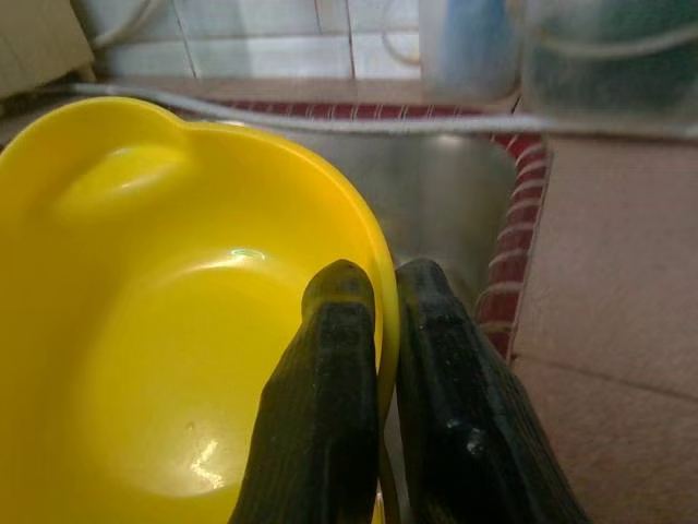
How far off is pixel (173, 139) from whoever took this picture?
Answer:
0.131 m.
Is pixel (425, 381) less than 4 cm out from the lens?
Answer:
no
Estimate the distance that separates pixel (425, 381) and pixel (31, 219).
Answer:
The distance is about 0.130 m.
